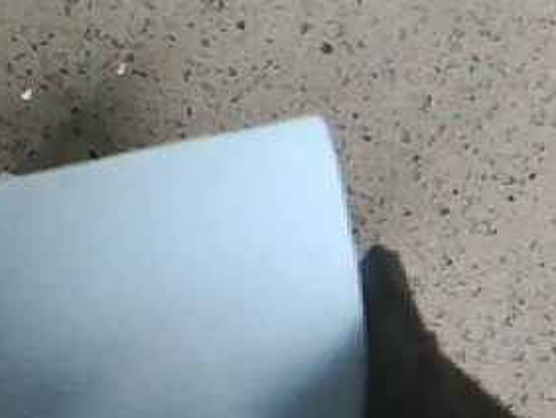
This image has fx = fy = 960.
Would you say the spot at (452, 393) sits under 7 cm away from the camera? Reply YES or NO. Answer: NO
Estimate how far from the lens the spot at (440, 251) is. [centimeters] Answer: 25.7 cm
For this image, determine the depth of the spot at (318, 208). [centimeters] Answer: 11.2 cm
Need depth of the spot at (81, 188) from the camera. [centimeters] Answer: 10.5 cm
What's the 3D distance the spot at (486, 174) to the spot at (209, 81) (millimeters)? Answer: 77 mm
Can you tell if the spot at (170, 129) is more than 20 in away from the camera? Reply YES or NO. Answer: NO
